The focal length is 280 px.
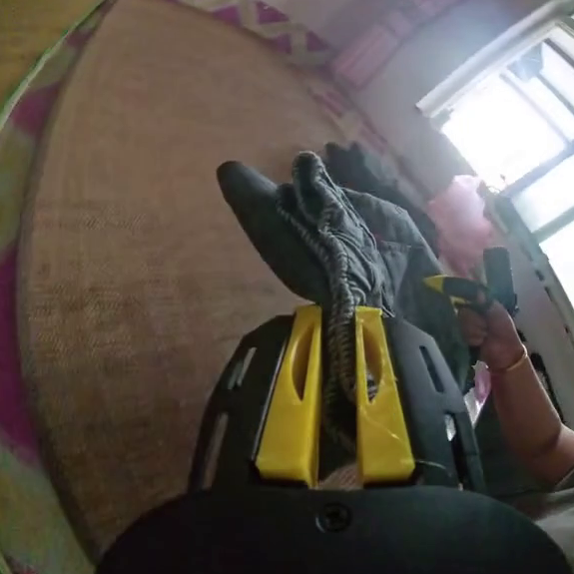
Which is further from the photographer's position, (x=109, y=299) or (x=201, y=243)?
(x=201, y=243)

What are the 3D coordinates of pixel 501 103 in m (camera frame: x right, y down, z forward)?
(1.146, -1.085, 1.094)

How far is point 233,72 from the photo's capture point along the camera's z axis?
74.7 cm

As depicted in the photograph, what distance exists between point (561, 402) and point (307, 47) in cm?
259.3

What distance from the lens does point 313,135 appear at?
2.685 feet

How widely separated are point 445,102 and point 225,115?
137.7 cm

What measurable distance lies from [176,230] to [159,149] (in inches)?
6.54

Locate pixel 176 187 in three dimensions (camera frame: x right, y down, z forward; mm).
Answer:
(-162, -141, 384)

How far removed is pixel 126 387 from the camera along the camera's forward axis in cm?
22.4

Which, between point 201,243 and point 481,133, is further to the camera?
point 481,133

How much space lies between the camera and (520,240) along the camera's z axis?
3.527 ft

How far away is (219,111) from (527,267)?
4.751ft

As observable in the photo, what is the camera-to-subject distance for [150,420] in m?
0.220

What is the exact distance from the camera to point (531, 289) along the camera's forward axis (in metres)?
1.047

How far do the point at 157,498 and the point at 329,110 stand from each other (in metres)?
1.381

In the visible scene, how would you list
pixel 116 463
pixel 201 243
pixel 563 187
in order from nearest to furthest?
pixel 116 463 → pixel 201 243 → pixel 563 187

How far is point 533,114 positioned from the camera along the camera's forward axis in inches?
38.71

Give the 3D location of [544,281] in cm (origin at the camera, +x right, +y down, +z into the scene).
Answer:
(126.0, -4.7, 101.4)

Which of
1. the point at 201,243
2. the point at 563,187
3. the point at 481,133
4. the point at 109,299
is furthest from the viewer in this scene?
the point at 481,133

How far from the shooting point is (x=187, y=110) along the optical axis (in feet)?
1.642

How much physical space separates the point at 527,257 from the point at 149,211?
153.1 cm

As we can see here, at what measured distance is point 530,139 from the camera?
102.6cm

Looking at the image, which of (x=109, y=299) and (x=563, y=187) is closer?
(x=109, y=299)
